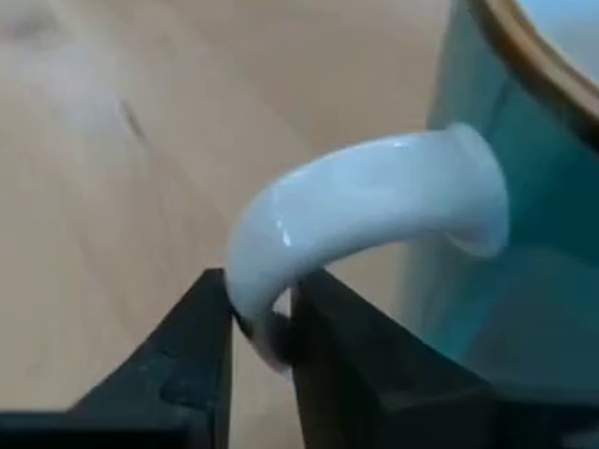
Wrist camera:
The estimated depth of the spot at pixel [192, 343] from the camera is 7 cm.
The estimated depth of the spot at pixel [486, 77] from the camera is 9 cm.
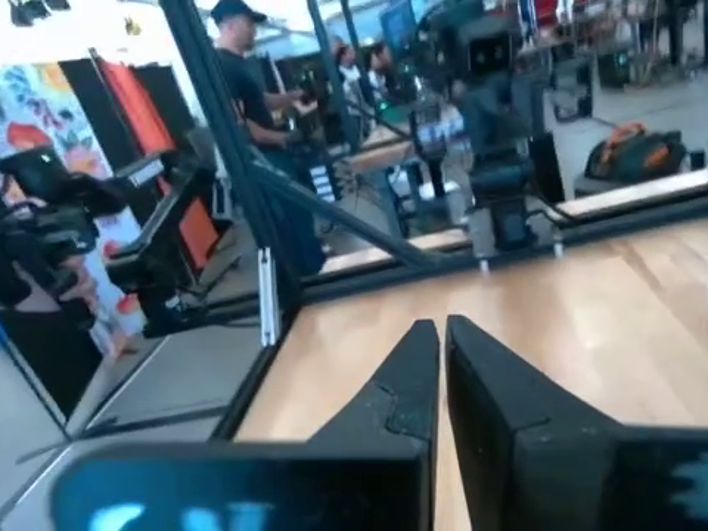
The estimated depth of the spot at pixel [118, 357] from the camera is 337 cm.
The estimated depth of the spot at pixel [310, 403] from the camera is 54 cm.
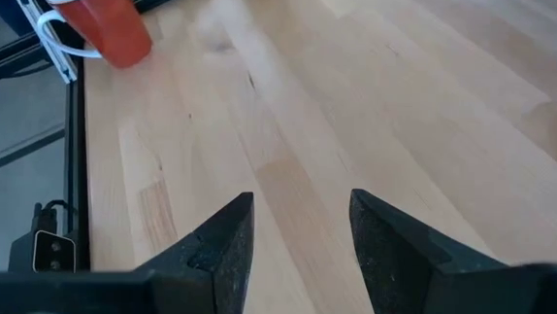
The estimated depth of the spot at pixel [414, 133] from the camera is 31 cm.
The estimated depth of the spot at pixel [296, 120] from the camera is 35 cm.
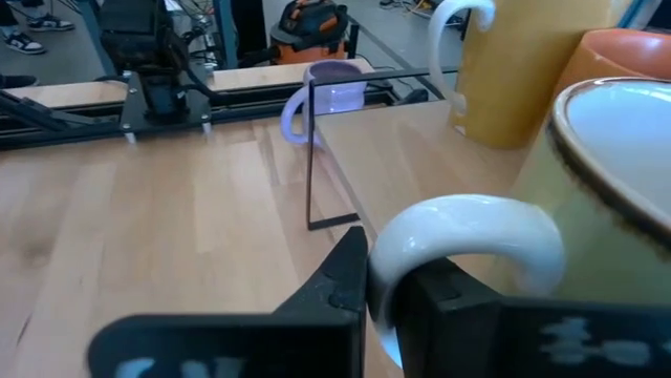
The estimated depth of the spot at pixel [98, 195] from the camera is 42 cm.
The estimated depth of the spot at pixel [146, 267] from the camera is 35 cm.
